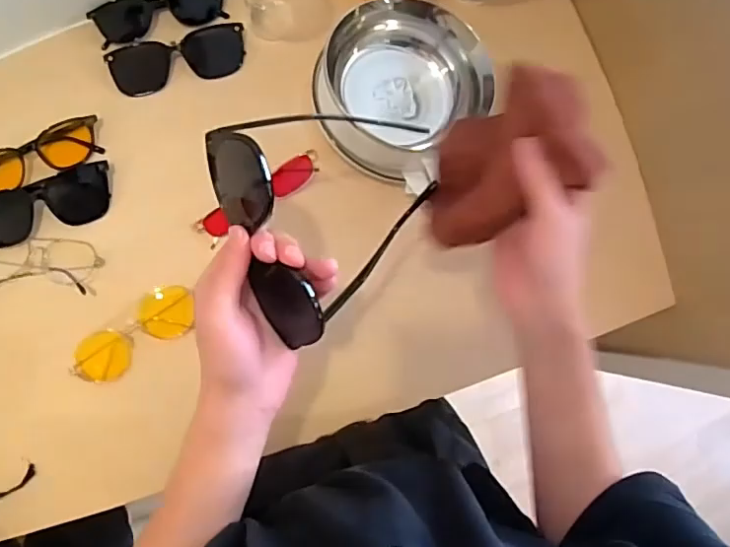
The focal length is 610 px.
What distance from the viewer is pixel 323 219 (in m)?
0.580

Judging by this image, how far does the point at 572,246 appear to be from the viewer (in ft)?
1.255

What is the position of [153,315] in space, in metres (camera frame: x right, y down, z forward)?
(-0.197, 0.037, 0.542)

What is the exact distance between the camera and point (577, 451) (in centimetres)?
37.3

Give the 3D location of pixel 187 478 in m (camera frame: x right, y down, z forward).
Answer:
(-0.109, 0.126, 0.348)

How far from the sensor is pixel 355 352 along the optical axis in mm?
585

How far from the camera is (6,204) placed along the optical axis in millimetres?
505

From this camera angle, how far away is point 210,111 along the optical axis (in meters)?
0.567

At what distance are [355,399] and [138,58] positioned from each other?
1.308 feet

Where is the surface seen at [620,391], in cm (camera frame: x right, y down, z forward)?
(65.4, 27.1, 141.5)

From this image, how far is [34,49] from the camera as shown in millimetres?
513

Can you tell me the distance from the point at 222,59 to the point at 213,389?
560mm

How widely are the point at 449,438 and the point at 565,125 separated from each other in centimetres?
28.6

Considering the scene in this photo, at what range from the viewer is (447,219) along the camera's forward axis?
420mm

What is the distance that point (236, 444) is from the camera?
0.358 meters
